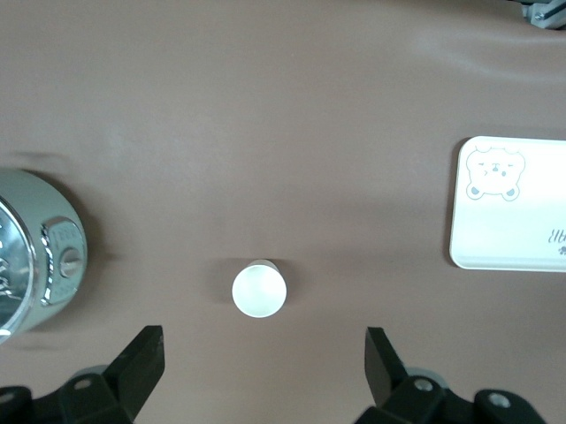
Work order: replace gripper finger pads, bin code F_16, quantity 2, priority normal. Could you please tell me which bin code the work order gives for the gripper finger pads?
F_16
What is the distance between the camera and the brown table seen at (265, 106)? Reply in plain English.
The photo places the brown table seen at (265, 106) at a depth of 543 mm.
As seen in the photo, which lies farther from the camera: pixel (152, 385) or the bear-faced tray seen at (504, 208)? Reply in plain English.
Ranking pixel (152, 385) and the bear-faced tray seen at (504, 208) by depth, the farther comes out as the bear-faced tray seen at (504, 208).
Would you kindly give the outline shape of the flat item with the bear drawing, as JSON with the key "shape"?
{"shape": "rectangle with rounded corners"}
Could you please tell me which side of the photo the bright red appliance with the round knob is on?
It's on the left, but it's pale green-grey, not red.
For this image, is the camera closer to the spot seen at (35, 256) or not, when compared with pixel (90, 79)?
yes
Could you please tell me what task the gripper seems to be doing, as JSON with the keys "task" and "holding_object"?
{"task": "hovering over a tabletop with open jaws, possibly about to pick something up", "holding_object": false}
